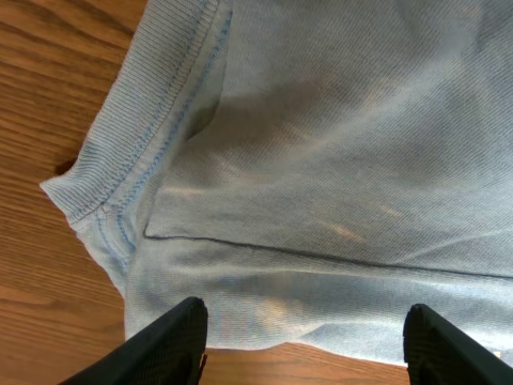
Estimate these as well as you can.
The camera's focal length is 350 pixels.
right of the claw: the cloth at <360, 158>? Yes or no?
yes
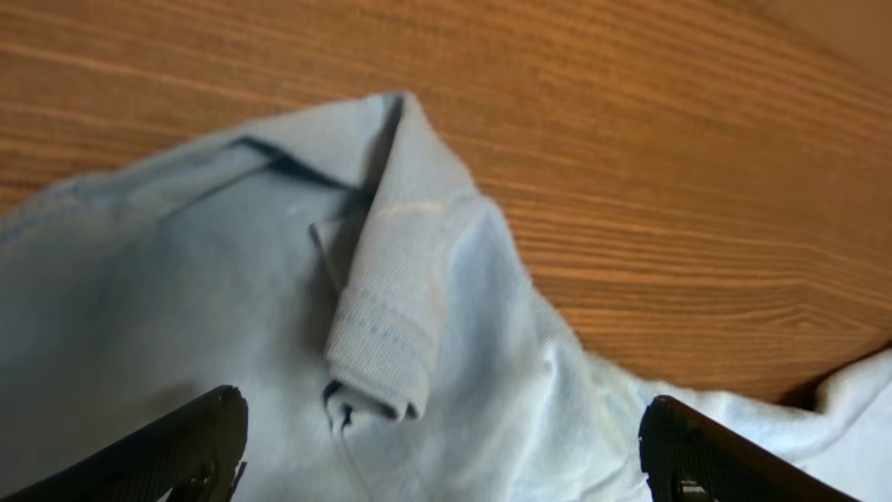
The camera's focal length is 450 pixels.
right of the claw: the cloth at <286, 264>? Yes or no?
no
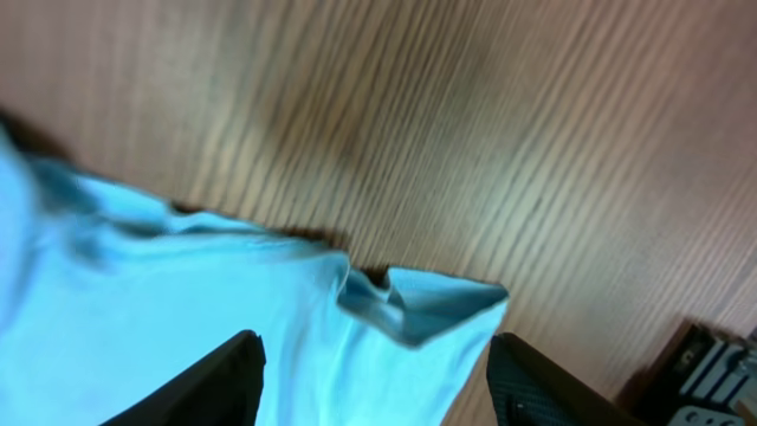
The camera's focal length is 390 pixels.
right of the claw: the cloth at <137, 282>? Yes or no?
no
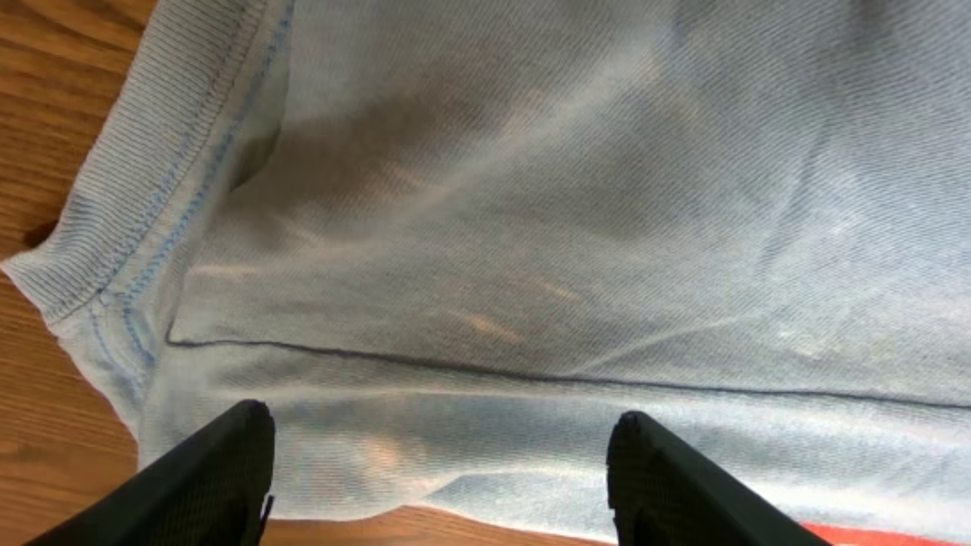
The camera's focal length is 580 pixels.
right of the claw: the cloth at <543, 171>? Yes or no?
yes
